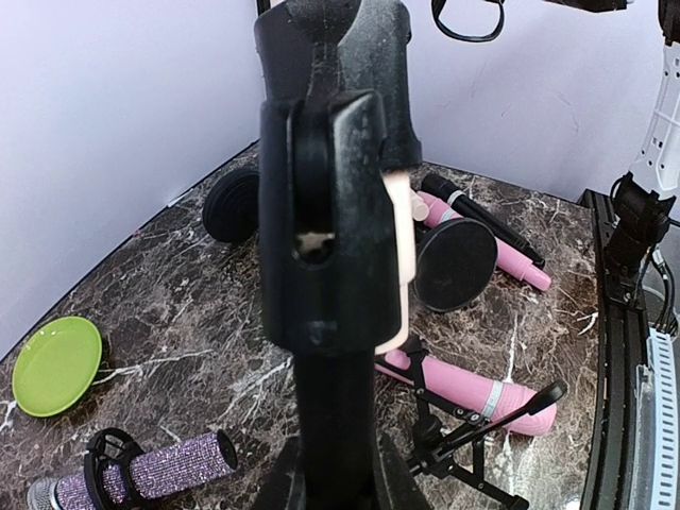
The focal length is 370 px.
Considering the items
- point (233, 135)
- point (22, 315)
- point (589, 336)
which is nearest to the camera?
point (589, 336)

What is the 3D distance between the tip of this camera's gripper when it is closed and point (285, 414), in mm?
265

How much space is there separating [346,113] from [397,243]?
0.024 metres

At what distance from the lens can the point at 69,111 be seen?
409 mm

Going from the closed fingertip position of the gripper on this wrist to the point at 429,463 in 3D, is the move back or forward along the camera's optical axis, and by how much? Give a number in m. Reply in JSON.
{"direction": "forward", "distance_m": 0.128}

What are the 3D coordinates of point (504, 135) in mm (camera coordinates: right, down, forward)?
(340, -238, 637)

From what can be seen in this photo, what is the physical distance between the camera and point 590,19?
16.27 inches

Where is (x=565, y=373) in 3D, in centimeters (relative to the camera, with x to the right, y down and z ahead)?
(26.2, 13.0, 33.5)

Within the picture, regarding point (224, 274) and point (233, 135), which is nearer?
point (224, 274)

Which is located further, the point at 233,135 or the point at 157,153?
the point at 233,135

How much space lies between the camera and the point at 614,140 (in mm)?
517

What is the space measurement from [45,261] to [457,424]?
595 mm

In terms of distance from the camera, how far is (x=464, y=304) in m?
0.413

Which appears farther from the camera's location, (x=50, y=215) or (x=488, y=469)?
(x=50, y=215)

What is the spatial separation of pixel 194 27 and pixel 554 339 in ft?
2.494

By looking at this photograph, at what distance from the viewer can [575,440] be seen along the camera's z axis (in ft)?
0.909

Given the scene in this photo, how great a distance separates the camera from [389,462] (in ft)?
0.238

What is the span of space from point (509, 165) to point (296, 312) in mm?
739

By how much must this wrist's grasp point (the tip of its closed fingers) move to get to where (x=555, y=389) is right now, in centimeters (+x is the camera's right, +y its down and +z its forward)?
(10.3, 0.9, 5.0)

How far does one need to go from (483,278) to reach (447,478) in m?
0.229

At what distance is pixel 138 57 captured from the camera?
48.2 centimetres

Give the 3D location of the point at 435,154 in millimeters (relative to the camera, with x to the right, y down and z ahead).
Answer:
(223, -219, 743)

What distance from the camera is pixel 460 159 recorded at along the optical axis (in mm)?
719

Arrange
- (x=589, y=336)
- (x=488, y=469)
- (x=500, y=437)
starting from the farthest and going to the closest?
1. (x=589, y=336)
2. (x=500, y=437)
3. (x=488, y=469)

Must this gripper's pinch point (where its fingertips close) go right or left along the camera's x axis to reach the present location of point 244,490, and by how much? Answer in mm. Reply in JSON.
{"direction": "left", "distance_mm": 80}

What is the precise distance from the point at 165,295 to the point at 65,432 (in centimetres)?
22.5

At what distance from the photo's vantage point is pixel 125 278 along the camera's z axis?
481 mm
